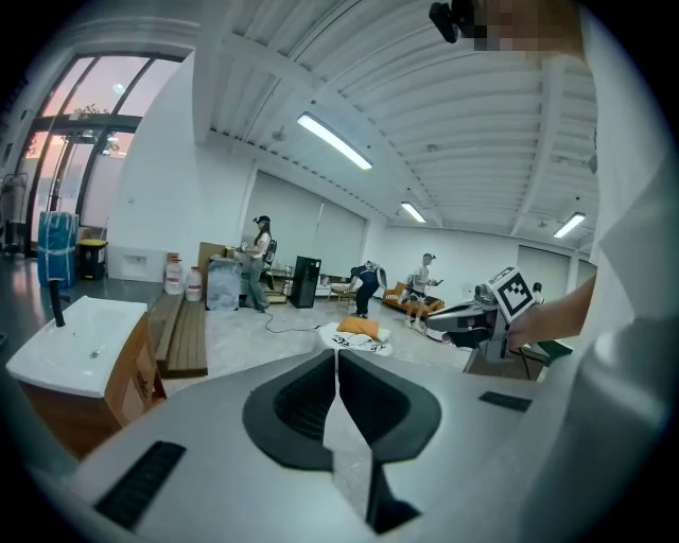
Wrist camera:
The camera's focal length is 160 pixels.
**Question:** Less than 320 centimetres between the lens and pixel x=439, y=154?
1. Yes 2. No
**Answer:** 1

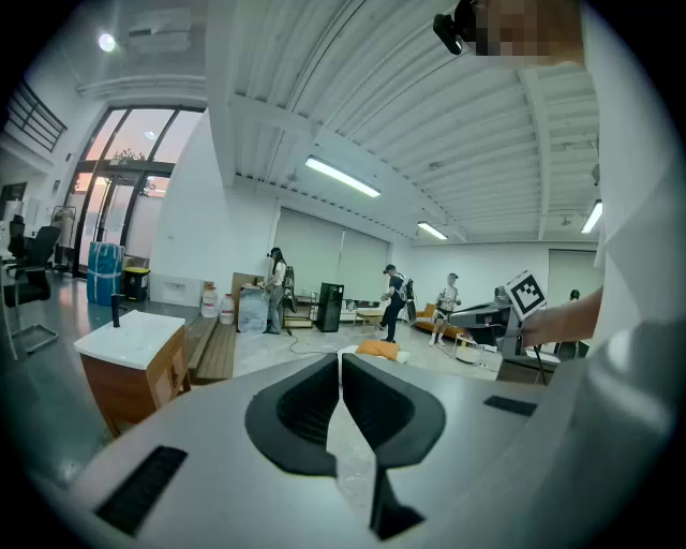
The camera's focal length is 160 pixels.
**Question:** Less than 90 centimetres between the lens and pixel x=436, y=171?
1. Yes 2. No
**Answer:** 2

